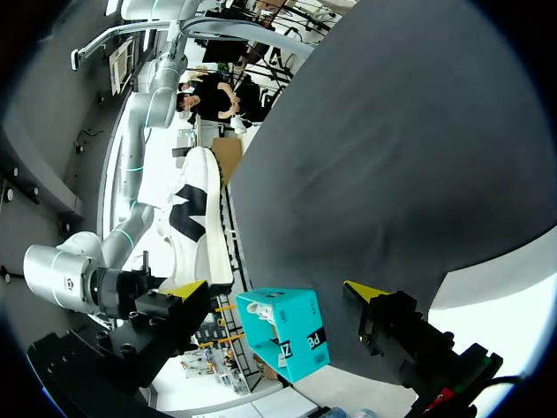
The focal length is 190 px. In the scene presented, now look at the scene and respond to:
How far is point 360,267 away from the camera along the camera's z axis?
1.267 feet

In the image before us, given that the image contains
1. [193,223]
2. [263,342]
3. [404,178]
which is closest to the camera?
[193,223]

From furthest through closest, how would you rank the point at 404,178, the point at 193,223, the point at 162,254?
1. the point at 162,254
2. the point at 404,178
3. the point at 193,223

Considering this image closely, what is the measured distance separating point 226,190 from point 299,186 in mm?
3333

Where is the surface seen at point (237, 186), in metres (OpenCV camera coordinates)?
(-0.237, -0.129, 1.068)

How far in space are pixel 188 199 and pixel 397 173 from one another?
0.373 m

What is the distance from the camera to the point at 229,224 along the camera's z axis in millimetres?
3540

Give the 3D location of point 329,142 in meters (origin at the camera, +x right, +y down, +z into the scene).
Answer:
(0.130, -0.169, 0.442)

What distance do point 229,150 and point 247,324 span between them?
2869 mm

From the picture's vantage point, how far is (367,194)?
1.192 feet

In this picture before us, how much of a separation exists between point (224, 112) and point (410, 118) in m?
1.873

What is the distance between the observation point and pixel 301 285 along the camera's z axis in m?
0.591

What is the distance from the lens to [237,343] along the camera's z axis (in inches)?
109.09

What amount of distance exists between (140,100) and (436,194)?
822 mm

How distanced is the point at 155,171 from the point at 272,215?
350.0cm

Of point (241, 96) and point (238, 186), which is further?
point (241, 96)

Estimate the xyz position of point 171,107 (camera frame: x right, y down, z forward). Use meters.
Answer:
(-0.334, -0.323, 0.454)

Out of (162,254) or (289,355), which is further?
(162,254)

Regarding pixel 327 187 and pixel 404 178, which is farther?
pixel 327 187

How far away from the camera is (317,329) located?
1.582 ft

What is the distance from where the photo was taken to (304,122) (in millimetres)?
518

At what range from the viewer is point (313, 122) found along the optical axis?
1.584 feet

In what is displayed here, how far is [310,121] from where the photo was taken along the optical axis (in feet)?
1.623
